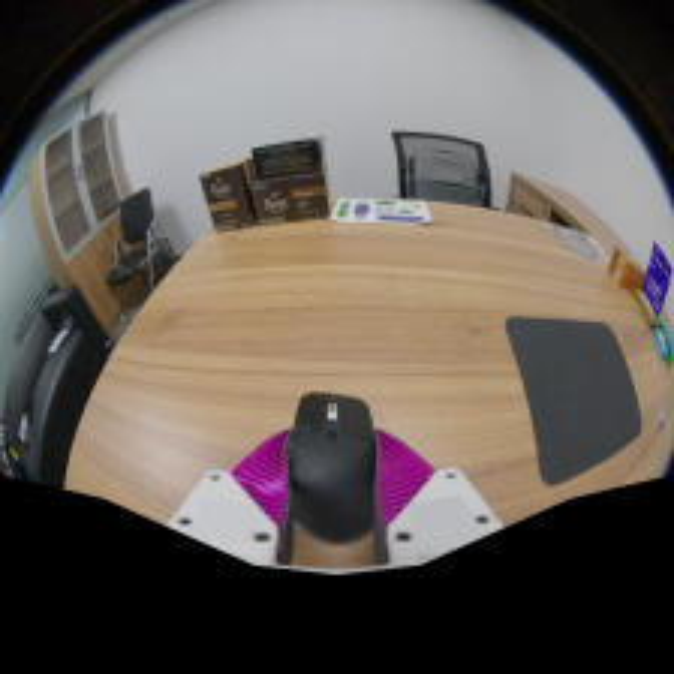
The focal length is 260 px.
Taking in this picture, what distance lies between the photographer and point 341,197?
5.101 ft

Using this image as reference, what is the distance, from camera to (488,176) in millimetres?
819

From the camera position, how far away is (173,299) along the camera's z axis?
0.363 metres

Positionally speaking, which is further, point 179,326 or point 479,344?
point 179,326

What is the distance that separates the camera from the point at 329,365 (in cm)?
25.6

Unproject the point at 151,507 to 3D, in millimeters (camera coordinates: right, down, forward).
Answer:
(-176, 162, 156)

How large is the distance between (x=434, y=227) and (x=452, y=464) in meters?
0.415

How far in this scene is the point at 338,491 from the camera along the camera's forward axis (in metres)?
0.112

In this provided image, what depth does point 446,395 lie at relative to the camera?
222mm

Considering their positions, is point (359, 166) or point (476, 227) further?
point (359, 166)

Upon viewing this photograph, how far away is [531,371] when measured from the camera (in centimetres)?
22.1

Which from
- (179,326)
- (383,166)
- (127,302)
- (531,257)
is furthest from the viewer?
(127,302)

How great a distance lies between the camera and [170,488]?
17.2cm

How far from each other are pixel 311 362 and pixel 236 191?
39.7 cm

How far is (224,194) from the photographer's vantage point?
17.26 inches

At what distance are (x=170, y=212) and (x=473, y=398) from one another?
232.8cm

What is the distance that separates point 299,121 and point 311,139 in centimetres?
125.2

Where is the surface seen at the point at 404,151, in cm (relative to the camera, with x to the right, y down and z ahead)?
(26.9, -73.6, 83.8)

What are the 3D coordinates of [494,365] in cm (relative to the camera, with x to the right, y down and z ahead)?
(16.3, 3.1, 23.6)

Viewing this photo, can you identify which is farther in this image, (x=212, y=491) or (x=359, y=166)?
(x=359, y=166)

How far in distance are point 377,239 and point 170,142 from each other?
1.975 meters

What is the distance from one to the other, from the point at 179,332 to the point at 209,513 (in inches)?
11.83

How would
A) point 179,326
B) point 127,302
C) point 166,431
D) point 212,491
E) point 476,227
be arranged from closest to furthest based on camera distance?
point 212,491 → point 166,431 → point 179,326 → point 476,227 → point 127,302
